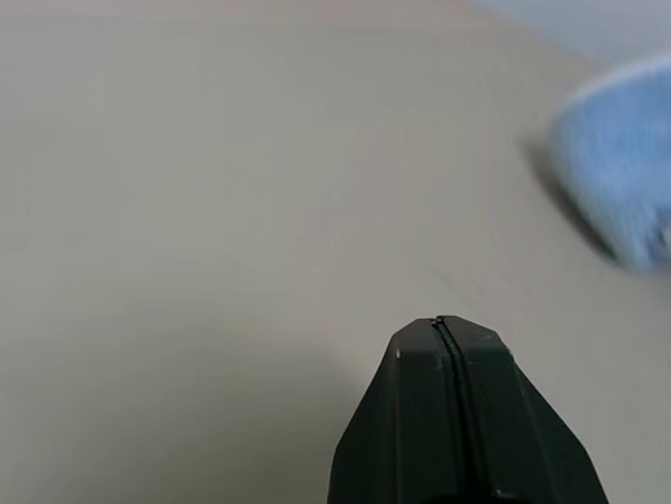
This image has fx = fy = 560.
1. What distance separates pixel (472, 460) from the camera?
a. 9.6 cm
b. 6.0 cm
b. 6.0 cm
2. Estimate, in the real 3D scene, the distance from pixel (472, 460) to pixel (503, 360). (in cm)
1.6 cm
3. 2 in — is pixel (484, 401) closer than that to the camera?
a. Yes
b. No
b. No
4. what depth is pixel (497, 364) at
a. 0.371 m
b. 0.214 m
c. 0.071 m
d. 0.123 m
c. 0.071 m
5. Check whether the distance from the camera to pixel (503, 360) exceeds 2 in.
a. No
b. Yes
b. Yes
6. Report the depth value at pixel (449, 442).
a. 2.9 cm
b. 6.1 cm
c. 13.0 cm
b. 6.1 cm
